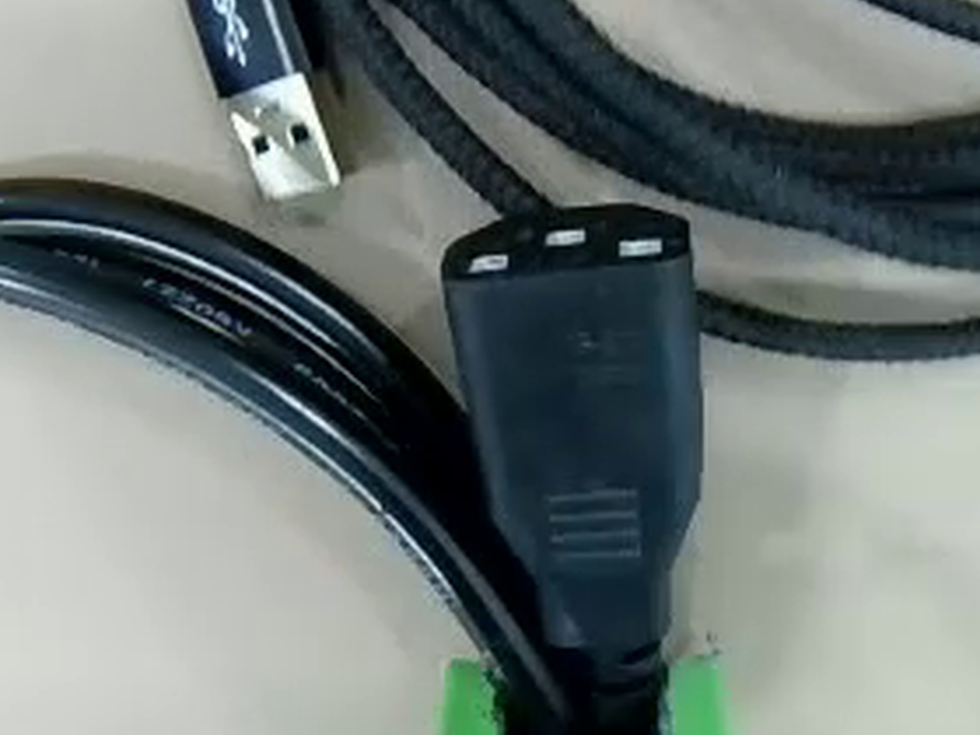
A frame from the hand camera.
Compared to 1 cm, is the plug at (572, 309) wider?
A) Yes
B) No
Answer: A) Yes
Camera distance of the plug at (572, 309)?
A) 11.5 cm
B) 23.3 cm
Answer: A) 11.5 cm
